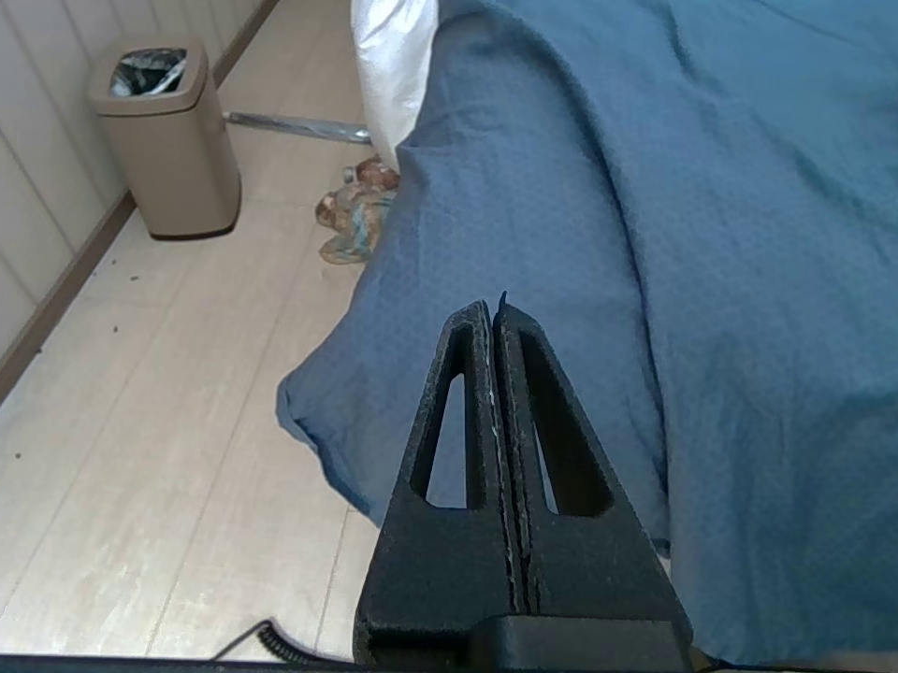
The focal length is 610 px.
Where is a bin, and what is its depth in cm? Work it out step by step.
Position in the image: (163, 127)
Edges: (114, 153), (224, 121)
Apparent size = sqrt((224 - 114)^2 + (153 - 121)^2) = 115 px
Actual size: about 20.3 cm
Distance from the camera = focal length * actual size / apparent size = 610 * 20.3 / 115 = 107.7 cm
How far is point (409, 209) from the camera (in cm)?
36.6
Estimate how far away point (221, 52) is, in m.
1.442
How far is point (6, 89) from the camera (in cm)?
91.4
